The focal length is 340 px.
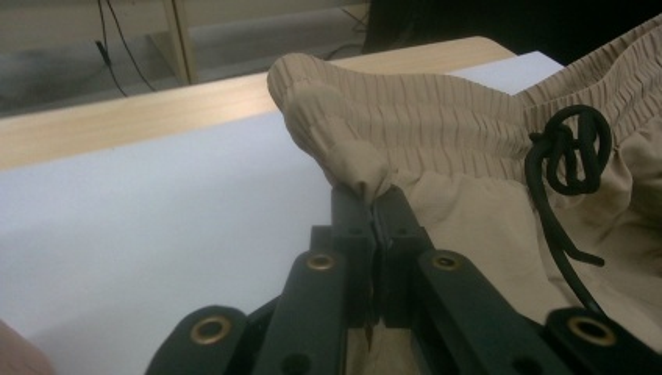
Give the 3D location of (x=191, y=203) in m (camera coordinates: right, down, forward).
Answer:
(-0.107, 0.012, 0.259)

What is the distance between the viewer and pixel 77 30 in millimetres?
1079

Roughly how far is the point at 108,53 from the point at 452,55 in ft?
4.934

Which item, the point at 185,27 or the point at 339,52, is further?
the point at 339,52

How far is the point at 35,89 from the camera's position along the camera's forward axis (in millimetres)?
1263

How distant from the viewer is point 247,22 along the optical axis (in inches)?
71.92

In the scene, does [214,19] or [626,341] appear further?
[214,19]

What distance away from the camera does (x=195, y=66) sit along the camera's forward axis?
1.407m

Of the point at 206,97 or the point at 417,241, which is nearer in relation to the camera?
the point at 417,241

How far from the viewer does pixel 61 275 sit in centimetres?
21.1

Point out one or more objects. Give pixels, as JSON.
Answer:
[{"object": "ribbed band", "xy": [375, 191]}]

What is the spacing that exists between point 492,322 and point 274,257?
19.7cm

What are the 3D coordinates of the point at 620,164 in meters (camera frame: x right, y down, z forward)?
(0.183, -0.015, 0.212)

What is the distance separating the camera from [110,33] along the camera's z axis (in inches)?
44.70

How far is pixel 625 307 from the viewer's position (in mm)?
211

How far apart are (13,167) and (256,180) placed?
199mm

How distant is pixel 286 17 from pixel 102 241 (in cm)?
196.7

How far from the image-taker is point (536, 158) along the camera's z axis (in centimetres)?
20.6
